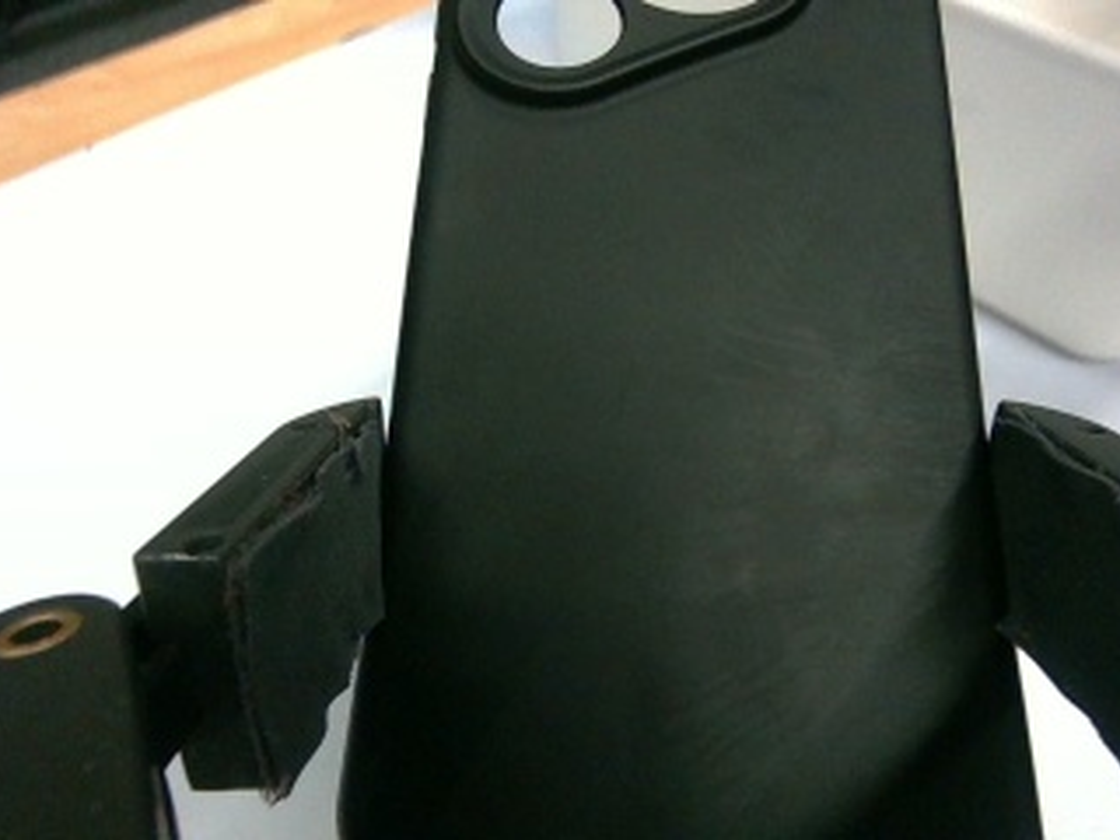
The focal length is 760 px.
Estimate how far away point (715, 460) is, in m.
0.088
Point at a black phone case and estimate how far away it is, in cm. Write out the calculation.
Location: (687, 656)
Edges: (393, 420), (981, 420)
Span in pixels = 981 - 393 = 588 px
Physical span ≈ 6.9 cm
Depth = focal length · physical span / span in pixels = 760 · 6.9 / 588 = 8.9 cm
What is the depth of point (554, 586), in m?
0.085
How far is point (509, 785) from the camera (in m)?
0.081
